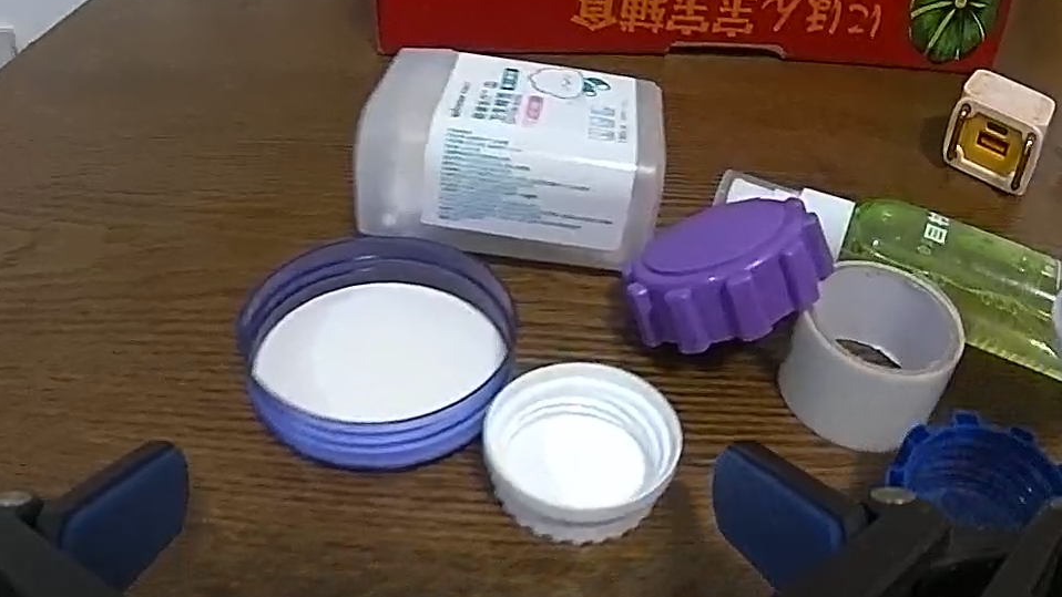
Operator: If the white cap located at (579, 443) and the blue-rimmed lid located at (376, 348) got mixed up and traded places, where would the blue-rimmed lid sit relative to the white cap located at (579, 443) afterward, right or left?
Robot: Right
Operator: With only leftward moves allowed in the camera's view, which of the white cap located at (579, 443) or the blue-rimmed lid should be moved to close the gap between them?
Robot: The white cap
